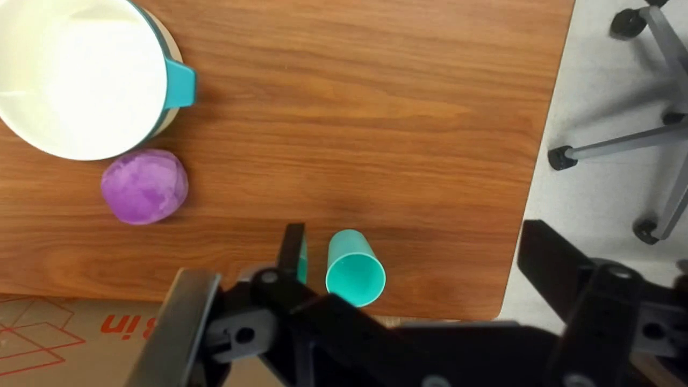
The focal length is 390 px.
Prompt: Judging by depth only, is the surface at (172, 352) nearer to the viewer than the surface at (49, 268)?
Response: Yes

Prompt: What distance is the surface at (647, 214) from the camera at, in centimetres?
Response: ~125.1 centimetres

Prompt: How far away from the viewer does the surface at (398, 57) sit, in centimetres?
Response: ~34.3 centimetres

